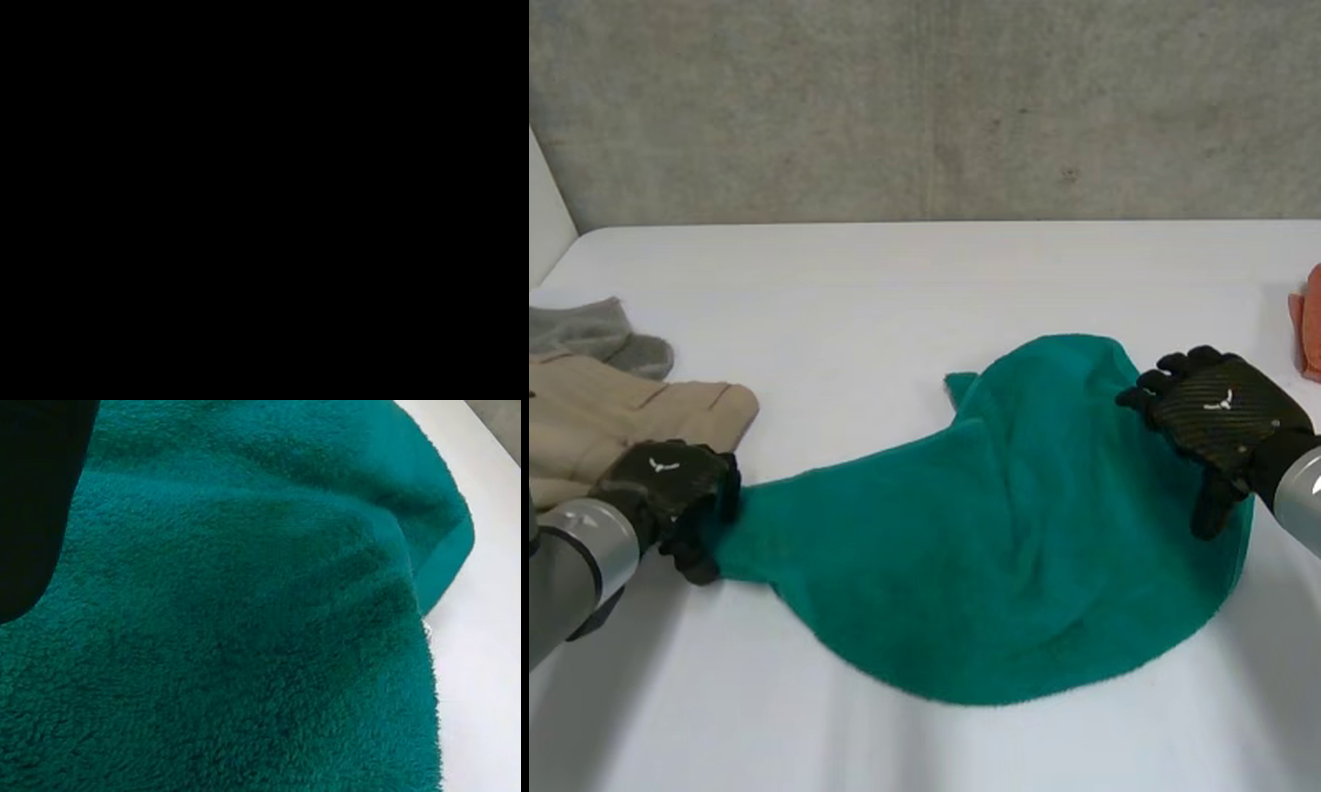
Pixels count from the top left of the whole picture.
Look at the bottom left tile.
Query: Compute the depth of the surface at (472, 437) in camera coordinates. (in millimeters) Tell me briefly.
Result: From where the picture was taken, the surface at (472, 437) is about 593 mm away.
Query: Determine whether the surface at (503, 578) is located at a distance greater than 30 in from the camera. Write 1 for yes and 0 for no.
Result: 0
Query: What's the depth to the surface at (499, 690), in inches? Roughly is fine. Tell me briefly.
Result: Measured from the camera, the surface at (499, 690) is 12 in away.
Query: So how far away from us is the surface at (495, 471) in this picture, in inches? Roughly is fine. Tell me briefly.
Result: The surface at (495, 471) lies at roughly 22 in from the camera.
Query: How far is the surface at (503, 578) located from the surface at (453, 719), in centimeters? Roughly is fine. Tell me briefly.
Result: The distance of the surface at (503, 578) from the surface at (453, 719) is about 19 cm.
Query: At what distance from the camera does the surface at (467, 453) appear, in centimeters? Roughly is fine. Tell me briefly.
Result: The surface at (467, 453) sits 56 cm from the camera.
